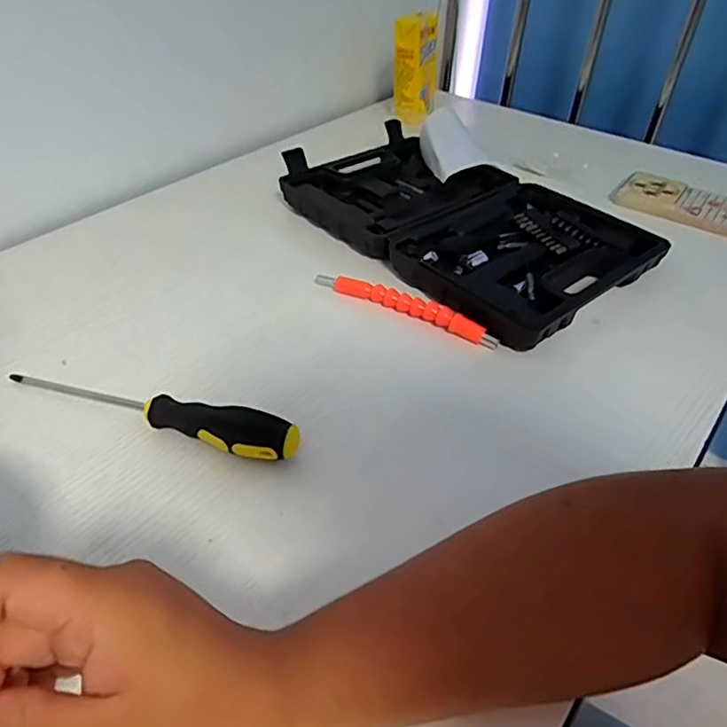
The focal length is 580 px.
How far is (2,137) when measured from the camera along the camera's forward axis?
1.175m

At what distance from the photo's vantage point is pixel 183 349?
464mm

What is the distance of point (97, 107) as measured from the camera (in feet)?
3.782

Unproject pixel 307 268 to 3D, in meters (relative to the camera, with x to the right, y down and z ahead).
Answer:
(-0.054, -0.092, 0.557)

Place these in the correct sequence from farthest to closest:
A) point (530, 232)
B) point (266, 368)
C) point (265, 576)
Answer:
1. point (530, 232)
2. point (266, 368)
3. point (265, 576)

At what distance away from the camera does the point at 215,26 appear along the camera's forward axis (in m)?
1.122

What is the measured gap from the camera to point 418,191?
0.647 meters

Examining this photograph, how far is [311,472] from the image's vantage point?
369 mm

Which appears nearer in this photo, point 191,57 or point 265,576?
point 265,576

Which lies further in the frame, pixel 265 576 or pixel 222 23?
pixel 222 23

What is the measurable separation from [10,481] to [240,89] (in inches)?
38.07

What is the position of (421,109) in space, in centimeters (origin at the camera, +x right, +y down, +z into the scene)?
(8.2, -35.8, 81.5)

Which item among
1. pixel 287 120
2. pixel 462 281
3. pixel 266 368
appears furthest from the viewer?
pixel 287 120

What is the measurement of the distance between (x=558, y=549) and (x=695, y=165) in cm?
69.0

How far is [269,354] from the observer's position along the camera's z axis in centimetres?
45.5

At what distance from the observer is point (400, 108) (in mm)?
837

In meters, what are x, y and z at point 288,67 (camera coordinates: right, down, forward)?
(-0.135, -0.533, 1.042)

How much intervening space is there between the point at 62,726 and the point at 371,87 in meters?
0.928

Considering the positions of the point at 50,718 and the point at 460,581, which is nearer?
the point at 50,718

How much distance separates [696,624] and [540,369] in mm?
224

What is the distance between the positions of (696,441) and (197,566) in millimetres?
338

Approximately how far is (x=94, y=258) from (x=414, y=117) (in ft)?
1.646

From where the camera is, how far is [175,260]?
56.6 cm
